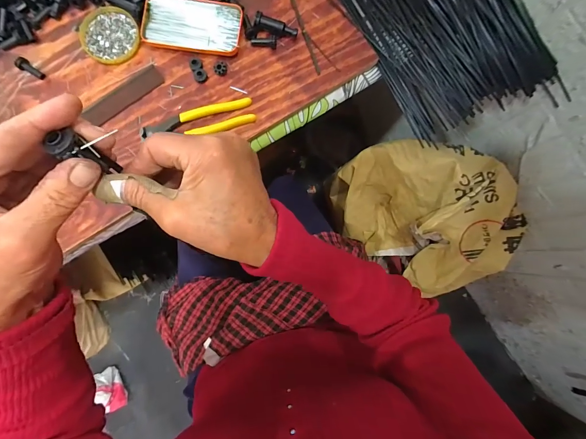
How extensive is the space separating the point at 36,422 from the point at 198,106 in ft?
1.334

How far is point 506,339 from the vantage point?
114.4 centimetres

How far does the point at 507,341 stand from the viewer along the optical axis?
1.144 meters

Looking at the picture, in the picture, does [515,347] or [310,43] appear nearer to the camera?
[310,43]

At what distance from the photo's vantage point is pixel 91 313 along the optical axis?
1089 millimetres

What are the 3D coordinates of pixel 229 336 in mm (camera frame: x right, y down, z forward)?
(-105, 193, 491)

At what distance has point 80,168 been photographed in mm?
182

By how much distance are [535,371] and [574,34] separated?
1148 millimetres

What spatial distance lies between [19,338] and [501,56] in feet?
2.153

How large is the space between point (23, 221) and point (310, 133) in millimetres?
1132

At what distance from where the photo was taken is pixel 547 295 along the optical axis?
0.803 metres

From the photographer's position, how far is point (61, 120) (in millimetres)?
173

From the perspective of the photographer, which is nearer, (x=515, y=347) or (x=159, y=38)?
(x=159, y=38)

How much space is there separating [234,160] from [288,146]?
111.1 cm

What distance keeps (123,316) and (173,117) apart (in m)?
1.042

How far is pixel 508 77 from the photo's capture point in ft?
1.494

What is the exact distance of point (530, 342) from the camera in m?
1.025

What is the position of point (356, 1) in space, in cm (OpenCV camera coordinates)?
(10.1, -34.9, 47.6)

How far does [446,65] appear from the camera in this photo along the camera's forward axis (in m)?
0.469

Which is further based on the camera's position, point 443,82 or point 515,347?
point 515,347

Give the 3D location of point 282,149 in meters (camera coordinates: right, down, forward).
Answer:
(-0.047, -0.304, 1.291)

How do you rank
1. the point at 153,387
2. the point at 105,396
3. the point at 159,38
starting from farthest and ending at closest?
1. the point at 153,387
2. the point at 105,396
3. the point at 159,38

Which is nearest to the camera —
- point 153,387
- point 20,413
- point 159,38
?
point 20,413
